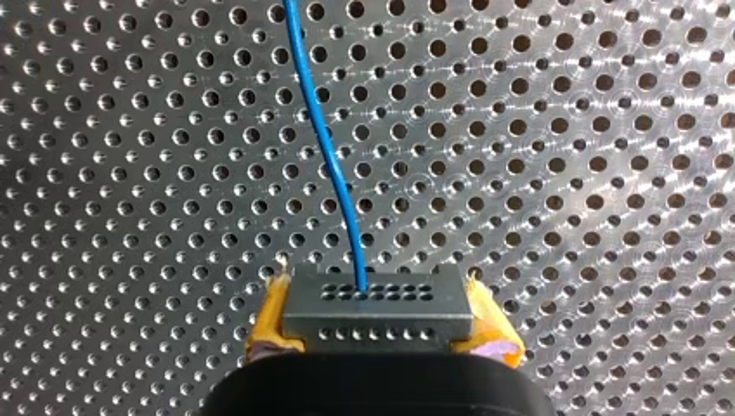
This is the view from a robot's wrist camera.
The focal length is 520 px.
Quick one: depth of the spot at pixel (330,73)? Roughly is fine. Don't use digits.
Eleven inches
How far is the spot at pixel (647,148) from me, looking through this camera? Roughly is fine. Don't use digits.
Ten inches
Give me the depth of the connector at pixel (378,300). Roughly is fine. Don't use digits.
Five inches
